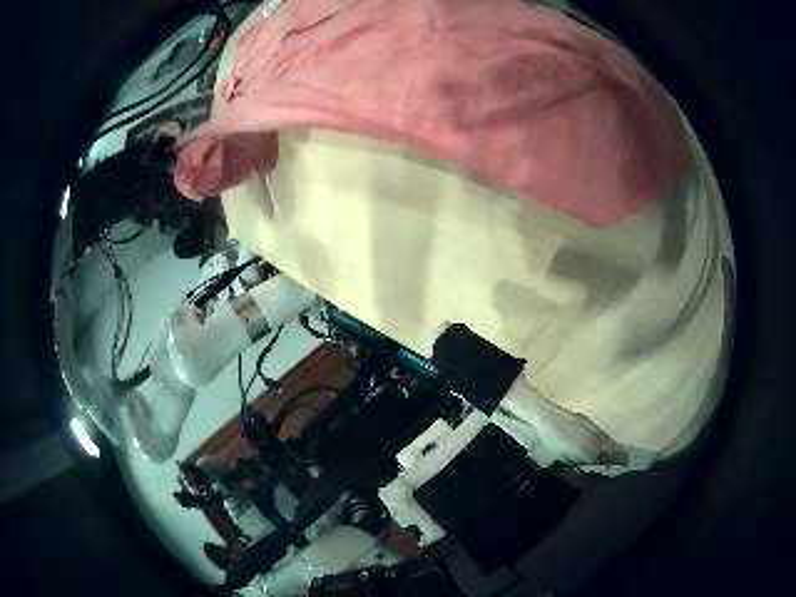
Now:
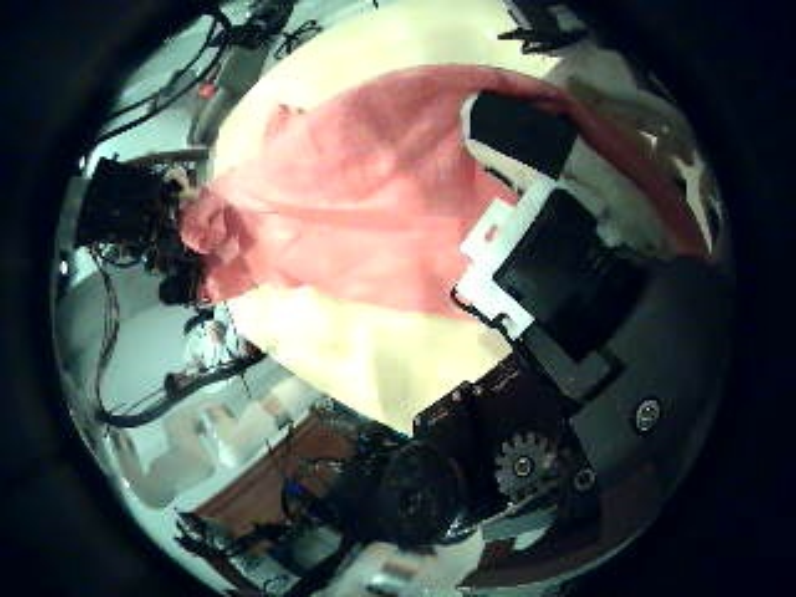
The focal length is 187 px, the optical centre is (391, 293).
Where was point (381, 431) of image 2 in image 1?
[385, 354]
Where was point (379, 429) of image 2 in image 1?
[382, 350]
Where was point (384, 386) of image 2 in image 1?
[385, 250]
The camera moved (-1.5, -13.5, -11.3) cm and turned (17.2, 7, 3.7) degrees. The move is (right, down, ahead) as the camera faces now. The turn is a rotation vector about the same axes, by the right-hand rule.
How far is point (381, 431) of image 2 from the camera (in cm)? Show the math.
Match in image 1: (385, 354)
Lens distortion: too large to triangulate
Depth ~ 40.4 cm
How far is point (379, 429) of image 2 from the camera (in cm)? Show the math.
Match in image 1: (382, 350)
Lens distortion: too large to triangulate
Depth ~ 40.9 cm
